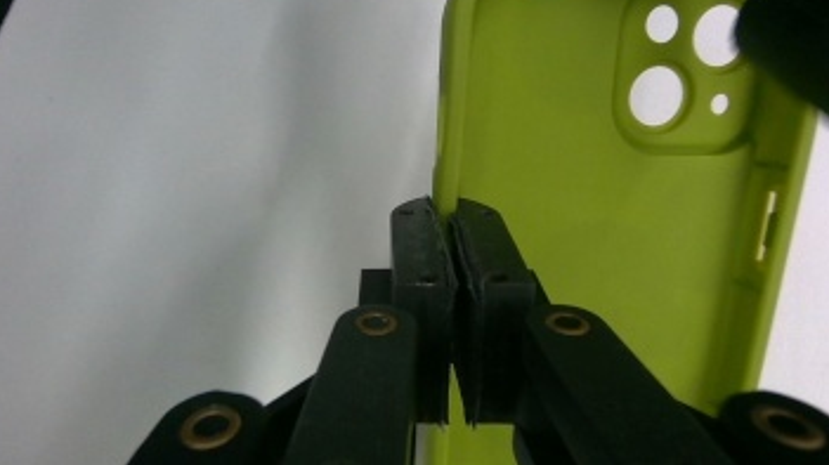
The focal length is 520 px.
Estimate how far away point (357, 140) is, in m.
0.169
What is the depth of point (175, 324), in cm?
13.9
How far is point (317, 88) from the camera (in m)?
0.165
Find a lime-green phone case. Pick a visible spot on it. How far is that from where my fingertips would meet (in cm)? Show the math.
Where the fingertips would meet: pixel (438, 239), depth: about 11.2 cm
Lime-green phone case: pixel (648, 206), depth: about 10.1 cm
Forward = object depth - fingertip depth = 10.1 - 11.2 = -1.1 cm
Right of the fingertips: about 4.1 cm
Down from the fingertips: about -0.7 cm
Total distance = sqrt(forward^2 + right^2 + down^2) = sqrt((-1.1)^2 + 4.1^2 + (-0.7)^2) = 4.3 cm
